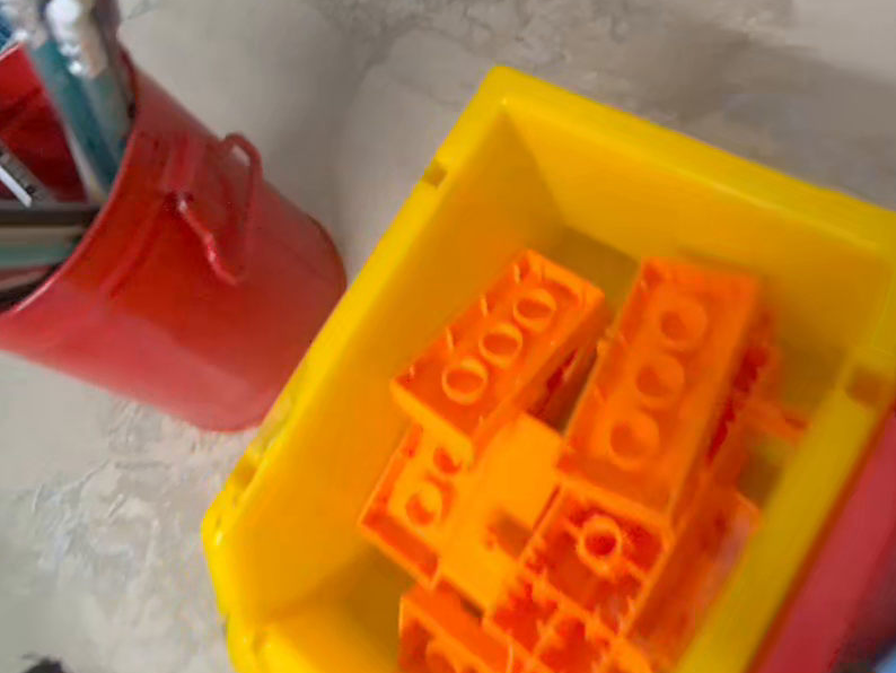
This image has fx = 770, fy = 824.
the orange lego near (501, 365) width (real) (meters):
0.037
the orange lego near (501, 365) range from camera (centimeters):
22.0
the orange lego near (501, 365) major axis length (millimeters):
66
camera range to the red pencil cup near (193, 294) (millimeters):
231
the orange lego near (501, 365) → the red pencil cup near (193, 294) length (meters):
0.095
